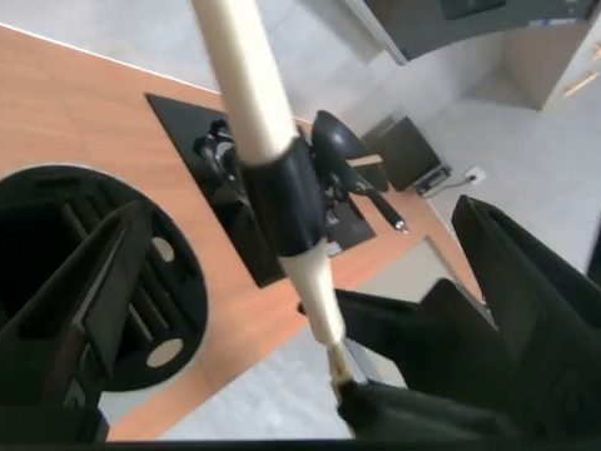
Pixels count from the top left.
The depth of pixel (x=190, y=277) is 27.5 centimeters.
The depth of pixel (x=13, y=74) is 53.3 centimeters.
Measured from the camera, the closer of pixel (x=155, y=164) and pixel (x=195, y=72) is pixel (x=155, y=164).
